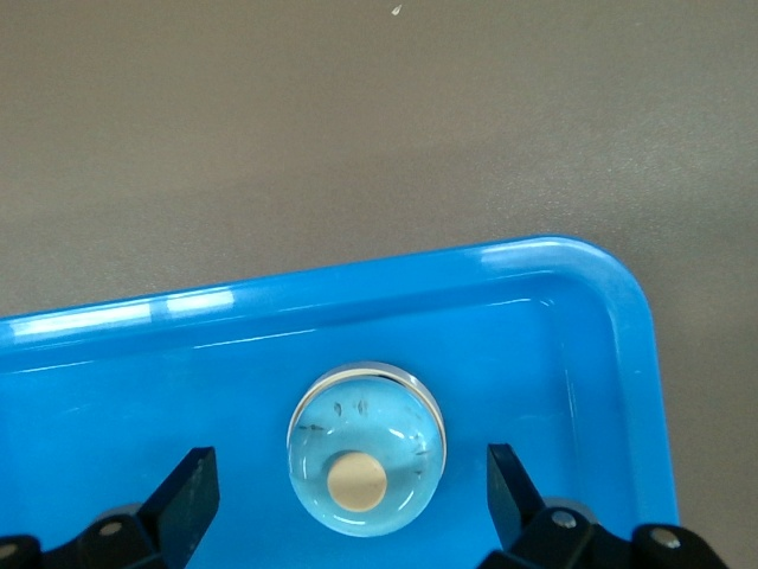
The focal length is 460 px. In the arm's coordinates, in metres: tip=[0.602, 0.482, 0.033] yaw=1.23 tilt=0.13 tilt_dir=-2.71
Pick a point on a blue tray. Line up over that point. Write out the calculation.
Blue tray: pixel (527, 332)
Spot straight below the gripper: (351, 453)
Gap right in the picture ≈ 0.069 m
Gap up in the picture ≈ 0.039 m
Picture right, in the arm's axes = (cos(yaw), sin(yaw)) = (cos(1.23), sin(1.23)) = (0.334, 0.942)
Picture up, in the arm's axes = (-sin(yaw), cos(yaw)) = (-0.942, 0.334)
Move = gap right × picture right + gap up × picture up = 0.069 × (0.334, 0.942) + 0.039 × (-0.942, 0.334) = (-0.014, 0.078) m
New position = tip + move = (0.602, 0.482) + (-0.014, 0.078) = (0.588, 0.560) m
Distance to move = √((-0.014)² + 0.078²) = 0.079 m
Lined up before moving (within 0.02 m)? 0.079 ≥ 0.02, so no
